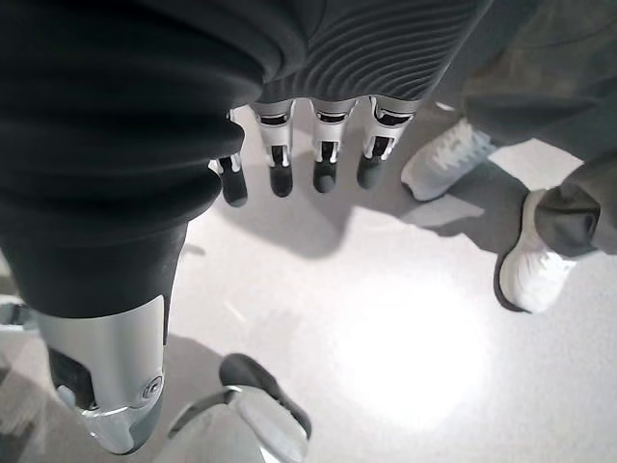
The range from the camera to the point at [523, 241] is 57 centimeters.
The point at [52, 410] has a depth from the camera of 55 centimeters.
The camera is separated from the point at [125, 305] by 6 centimeters.
The estimated depth of the point at [415, 419] from the camera is 52 centimeters.
The camera depth at the point at [556, 307] is 57 centimeters.
